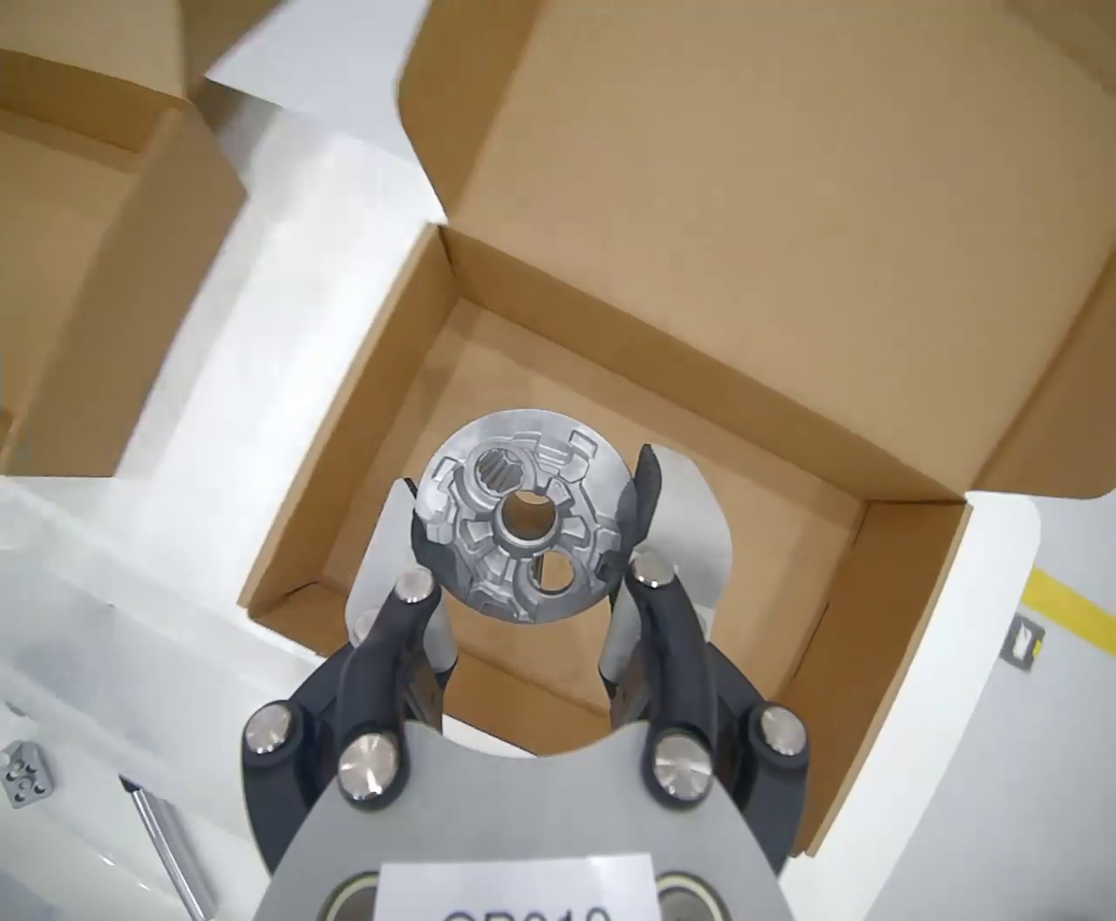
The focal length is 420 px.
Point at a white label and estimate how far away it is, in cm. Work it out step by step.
Pixel: (523, 890)
Edge pixels: (377, 886), (656, 886)
Size in the image = 656 - 377 = 279 px
Physical size ≈ 3.2 cm
Distance = focal length * physical size / size in the image = 420 * 3.2 / 279 = 4.8 cm
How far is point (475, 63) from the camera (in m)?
0.14
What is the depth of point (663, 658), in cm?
7.2
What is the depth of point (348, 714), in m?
0.06
